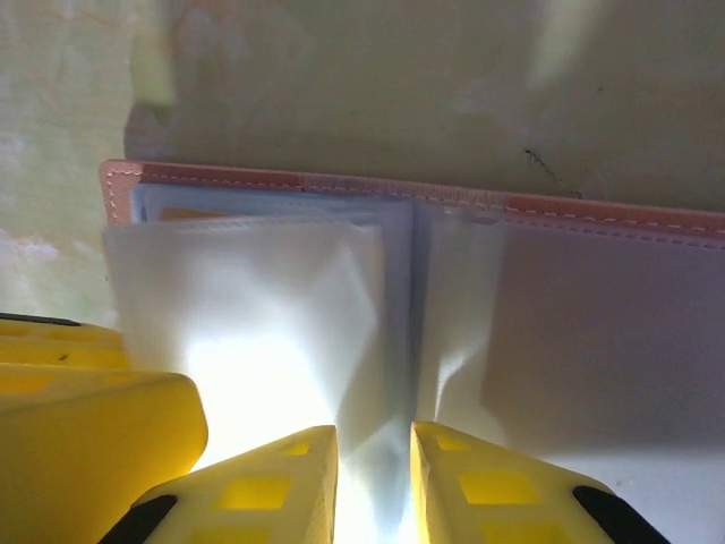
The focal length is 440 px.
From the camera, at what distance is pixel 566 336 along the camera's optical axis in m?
0.09

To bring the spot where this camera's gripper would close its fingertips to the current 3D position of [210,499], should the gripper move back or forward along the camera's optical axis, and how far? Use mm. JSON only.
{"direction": "back", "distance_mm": 29}

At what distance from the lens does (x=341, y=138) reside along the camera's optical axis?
0.304 ft

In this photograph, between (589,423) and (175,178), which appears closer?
(589,423)

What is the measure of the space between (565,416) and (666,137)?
0.181 feet

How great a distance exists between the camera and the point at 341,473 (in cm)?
10.1

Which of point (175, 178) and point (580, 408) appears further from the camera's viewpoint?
point (175, 178)

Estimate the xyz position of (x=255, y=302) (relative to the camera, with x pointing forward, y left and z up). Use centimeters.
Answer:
(9.5, 2.4, -0.6)

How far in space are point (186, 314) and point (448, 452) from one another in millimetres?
65

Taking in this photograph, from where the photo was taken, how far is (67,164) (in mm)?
124

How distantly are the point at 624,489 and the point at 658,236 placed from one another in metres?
0.05

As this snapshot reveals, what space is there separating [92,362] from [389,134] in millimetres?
79

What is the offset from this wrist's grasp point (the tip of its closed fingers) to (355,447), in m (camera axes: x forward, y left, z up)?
(0.006, 0.004, -0.003)

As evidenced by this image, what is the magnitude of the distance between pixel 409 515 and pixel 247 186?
3.58 inches

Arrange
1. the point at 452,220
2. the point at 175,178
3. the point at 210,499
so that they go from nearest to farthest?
the point at 210,499, the point at 452,220, the point at 175,178

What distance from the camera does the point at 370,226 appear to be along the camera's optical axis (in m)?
0.08

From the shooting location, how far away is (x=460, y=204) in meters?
0.09

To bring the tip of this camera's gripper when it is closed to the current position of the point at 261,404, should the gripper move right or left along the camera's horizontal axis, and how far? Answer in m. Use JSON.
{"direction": "left", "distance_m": 0.026}

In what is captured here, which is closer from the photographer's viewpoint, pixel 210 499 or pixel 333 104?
pixel 210 499

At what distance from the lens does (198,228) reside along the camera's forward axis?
0.315 ft

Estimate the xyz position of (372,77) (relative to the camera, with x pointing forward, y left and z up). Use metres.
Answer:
(0.087, -0.001, 0.038)

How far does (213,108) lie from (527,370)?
90 millimetres

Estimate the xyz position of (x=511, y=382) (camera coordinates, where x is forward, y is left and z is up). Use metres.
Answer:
(0.092, -0.030, -0.023)

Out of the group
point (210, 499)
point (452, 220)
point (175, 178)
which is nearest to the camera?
point (210, 499)

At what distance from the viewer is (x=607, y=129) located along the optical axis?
75 millimetres

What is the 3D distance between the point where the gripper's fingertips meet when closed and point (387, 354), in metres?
0.02

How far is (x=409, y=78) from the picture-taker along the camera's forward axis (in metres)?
0.08
